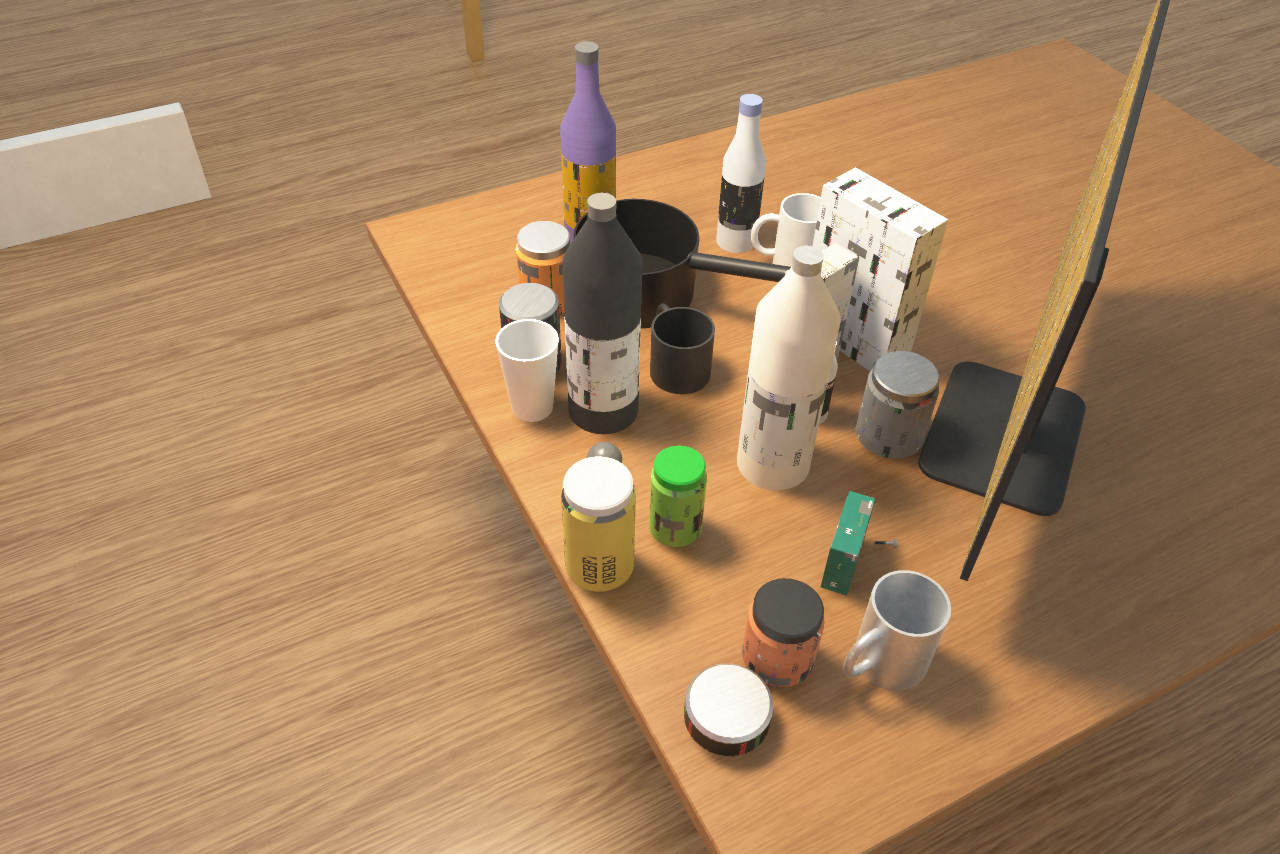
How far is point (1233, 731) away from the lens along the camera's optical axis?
1.820 meters

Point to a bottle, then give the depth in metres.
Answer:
(788, 375), 1.099 metres

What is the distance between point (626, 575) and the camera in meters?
1.128

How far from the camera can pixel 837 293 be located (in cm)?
127.4

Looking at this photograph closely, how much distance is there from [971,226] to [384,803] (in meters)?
1.305

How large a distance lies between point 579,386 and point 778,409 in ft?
0.812

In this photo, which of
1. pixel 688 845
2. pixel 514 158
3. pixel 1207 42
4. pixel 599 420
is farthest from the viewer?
pixel 1207 42

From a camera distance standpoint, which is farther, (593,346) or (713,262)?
(713,262)

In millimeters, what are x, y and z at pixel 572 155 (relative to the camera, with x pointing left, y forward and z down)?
(92, 1423, -369)

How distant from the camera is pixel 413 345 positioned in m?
2.455

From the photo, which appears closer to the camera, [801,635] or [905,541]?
[801,635]

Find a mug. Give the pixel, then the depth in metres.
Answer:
(681, 362), 1.300 metres

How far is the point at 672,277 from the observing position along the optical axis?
4.518 ft

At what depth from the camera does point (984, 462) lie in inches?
49.51

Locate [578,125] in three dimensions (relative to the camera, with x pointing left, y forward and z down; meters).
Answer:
(0.082, 1.394, -0.401)

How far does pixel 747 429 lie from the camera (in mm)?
1195

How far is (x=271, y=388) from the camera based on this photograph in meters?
2.348

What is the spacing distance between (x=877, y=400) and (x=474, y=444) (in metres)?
1.208

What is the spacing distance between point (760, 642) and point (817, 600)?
6.9 centimetres
